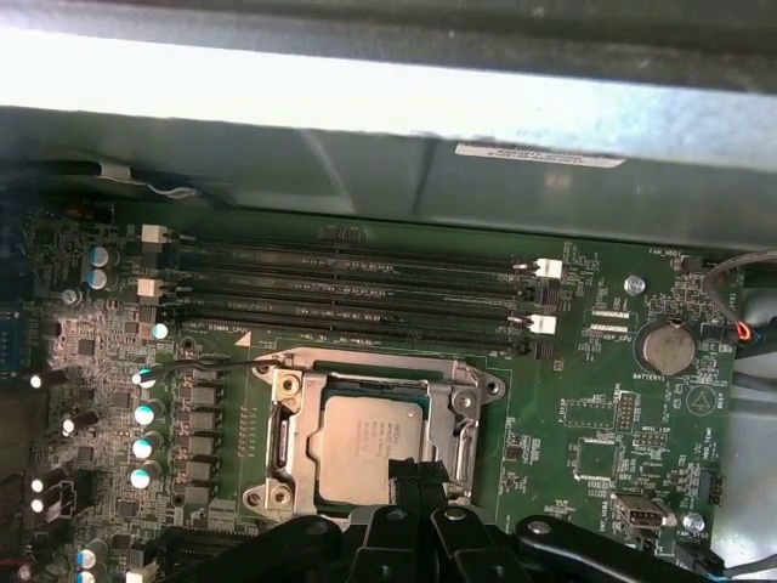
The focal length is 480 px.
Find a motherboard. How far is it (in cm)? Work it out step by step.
Position in the image: (554, 367)
Edge pixels: (40, 391), (727, 391)
Size in pixels = 727 - 40 = 687 px
Physical size ≈ 28.9 cm
Distance from the camera = focal length · physical size / size in pixels = 480 · 28.9 / 687 = 20.2 cm
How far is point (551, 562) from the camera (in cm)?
10.3
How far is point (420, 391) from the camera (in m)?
0.196
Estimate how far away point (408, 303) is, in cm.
19.6
